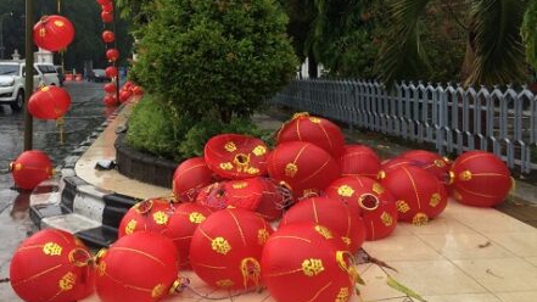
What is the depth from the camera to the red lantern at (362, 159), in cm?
475.8
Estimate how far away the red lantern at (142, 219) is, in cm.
392.4
